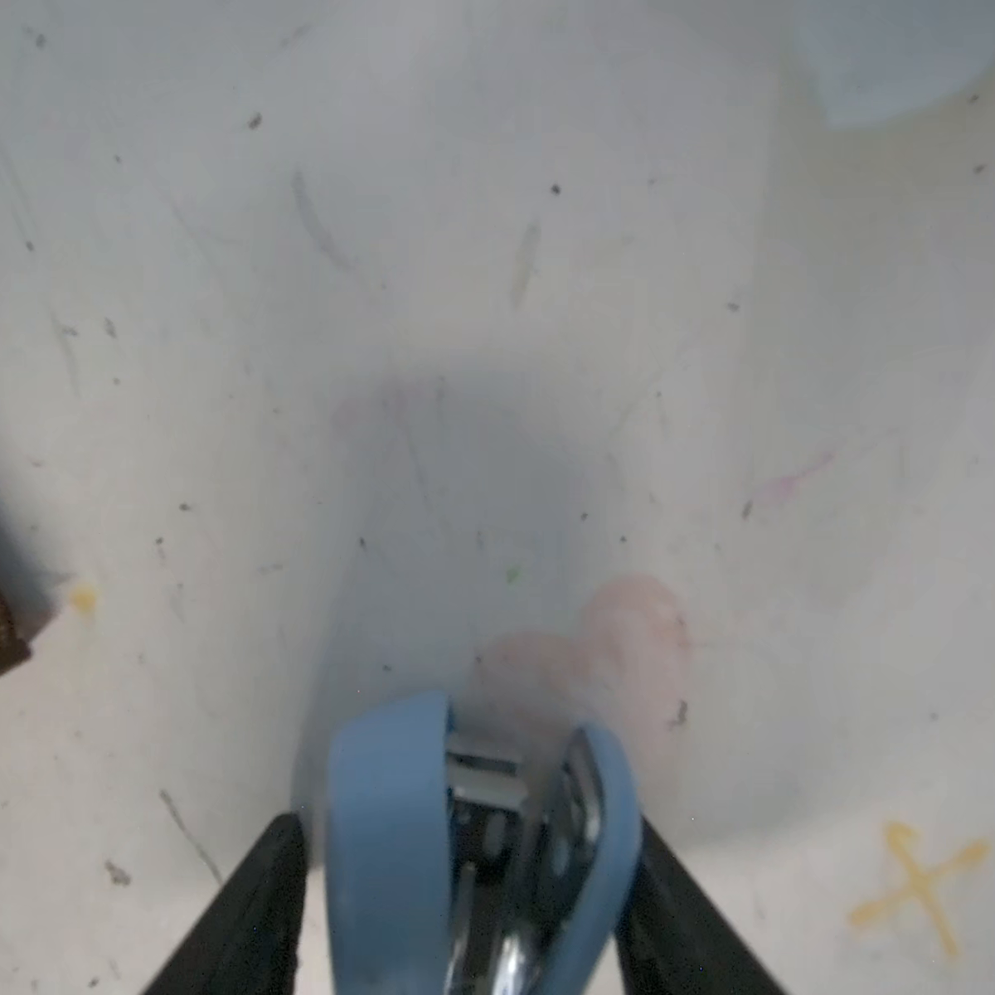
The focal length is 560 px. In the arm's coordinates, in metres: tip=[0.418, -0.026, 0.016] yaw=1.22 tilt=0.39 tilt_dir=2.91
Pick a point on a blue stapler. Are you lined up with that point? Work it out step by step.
Blue stapler: pixel (388, 844)
Spot straight below the gripper: (442, 840)
Error right in the picture ≈ -0.005 m
Error up in the picture ≈ 0.013 m
Picture right, in the arm's axes = (cos(yaw), sin(yaw)) = (cos(1.22), sin(1.22)) = (0.344, 0.939)
Picture up, in the arm's axes = (-sin(yaw), cos(yaw)) = (-0.939, 0.344)
Move = error right × picture right + error up × picture up = -0.005 × (0.344, 0.939) + 0.013 × (-0.939, 0.344) = (-0.014, 0.000) m
New position = tip + move = (0.418, -0.026) + (-0.014, 0.000) = (0.404, -0.026) m
Length of the move = √((-0.014)² + 0.000²) = 0.014 m
Lined up (within 0.02 m)? 0.014 < 0.02, so yes
